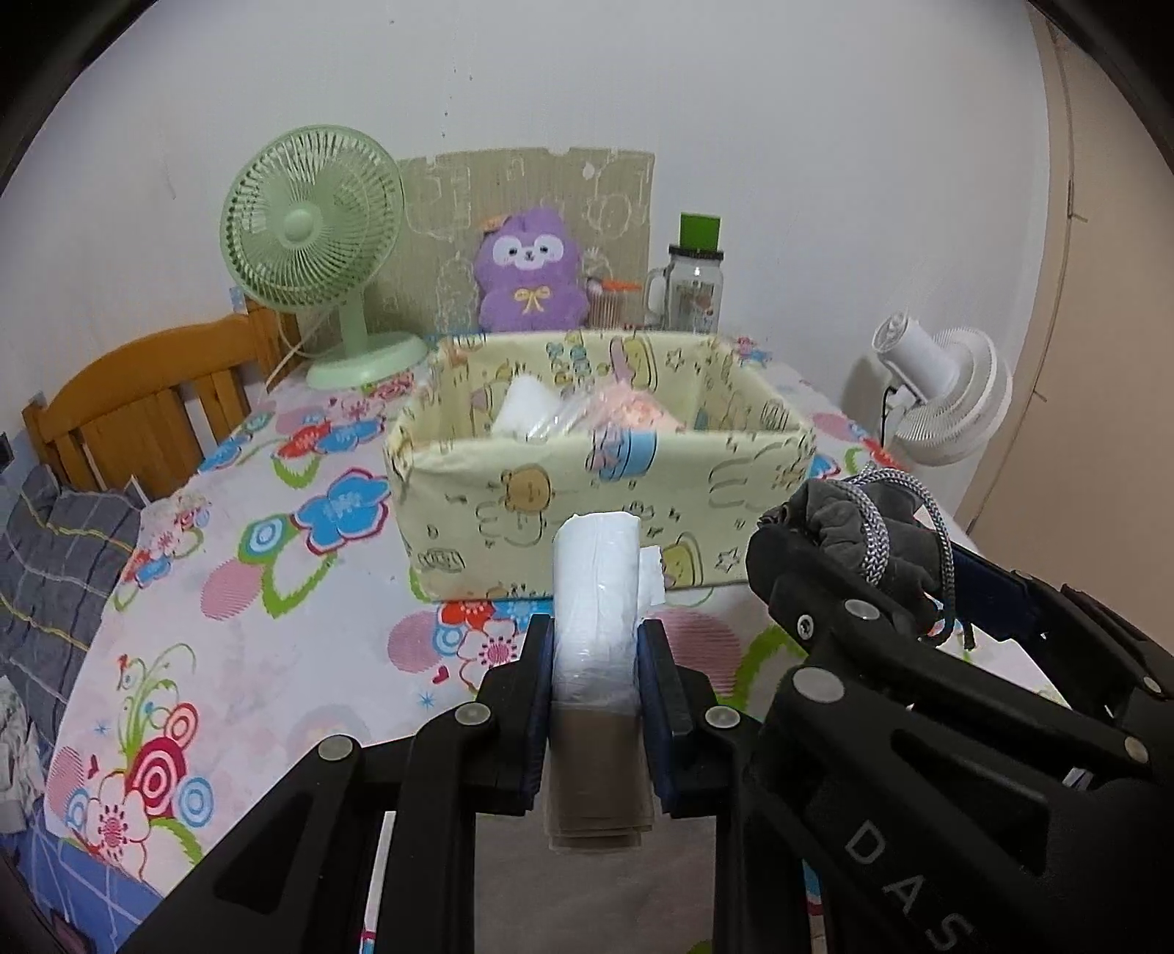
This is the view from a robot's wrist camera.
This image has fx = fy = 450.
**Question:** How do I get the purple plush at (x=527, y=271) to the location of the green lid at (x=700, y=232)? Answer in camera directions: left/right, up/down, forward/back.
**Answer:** Right 21 cm, up 5 cm, back 2 cm.

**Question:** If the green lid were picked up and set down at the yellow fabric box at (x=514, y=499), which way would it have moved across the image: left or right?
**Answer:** Left.

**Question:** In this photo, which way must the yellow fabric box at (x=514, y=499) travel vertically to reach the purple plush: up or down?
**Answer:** Up.

